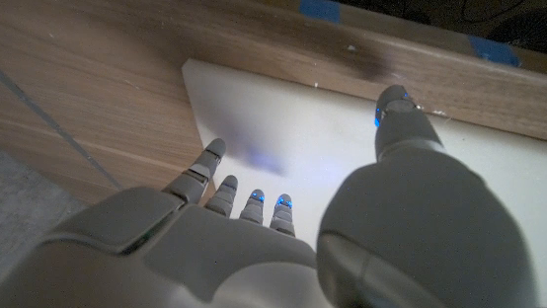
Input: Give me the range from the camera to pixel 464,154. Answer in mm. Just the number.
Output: 161
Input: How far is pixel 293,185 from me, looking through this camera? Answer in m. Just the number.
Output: 0.224
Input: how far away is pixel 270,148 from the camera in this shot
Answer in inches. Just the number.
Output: 7.9
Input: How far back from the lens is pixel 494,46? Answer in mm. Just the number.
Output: 129
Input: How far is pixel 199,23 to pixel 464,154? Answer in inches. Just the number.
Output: 7.9
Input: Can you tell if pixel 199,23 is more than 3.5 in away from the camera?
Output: yes
